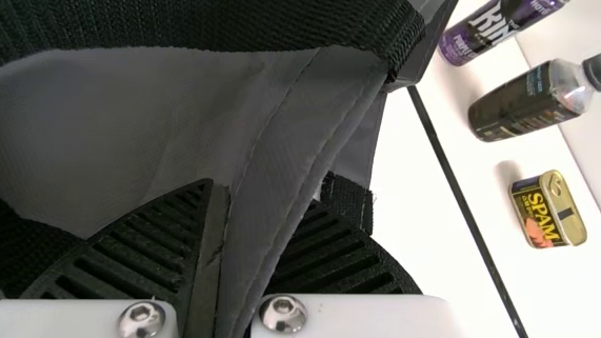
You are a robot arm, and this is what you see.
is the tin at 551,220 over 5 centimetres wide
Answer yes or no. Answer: Yes.
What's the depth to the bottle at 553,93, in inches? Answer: 18.7
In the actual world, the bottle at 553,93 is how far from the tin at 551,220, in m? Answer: 0.167
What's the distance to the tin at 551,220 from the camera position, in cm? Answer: 52.4
